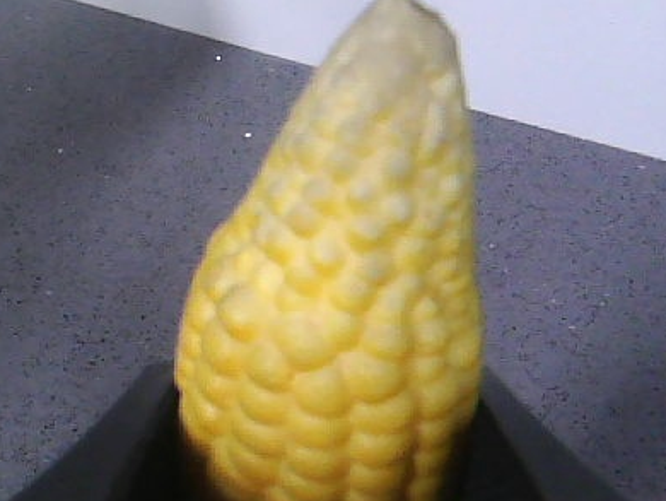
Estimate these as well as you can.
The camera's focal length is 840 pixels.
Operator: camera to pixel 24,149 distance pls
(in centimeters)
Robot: 62 cm
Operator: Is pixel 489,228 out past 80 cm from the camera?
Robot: No
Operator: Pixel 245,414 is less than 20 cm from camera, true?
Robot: Yes
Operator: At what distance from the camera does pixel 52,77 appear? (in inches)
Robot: 26 in
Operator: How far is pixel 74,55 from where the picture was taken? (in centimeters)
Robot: 68 cm
